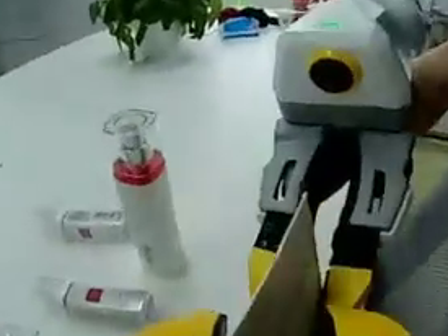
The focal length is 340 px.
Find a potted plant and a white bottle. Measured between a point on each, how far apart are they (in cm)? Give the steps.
Potted plant: pixel (157, 7), depth: about 83.6 cm
White bottle: pixel (139, 170), depth: about 26.3 cm
Difference across the image: about 43.5 cm
Depth difference = 83.6 - 26.3 = 57.3 cm
Total distance = sqrt(difference across the image^2 + depth difference^2) = sqrt(43.5^2 + 57.3^2) = 71.9 cm
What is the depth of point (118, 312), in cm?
26.2
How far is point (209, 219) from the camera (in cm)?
40.3
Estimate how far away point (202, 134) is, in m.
0.58
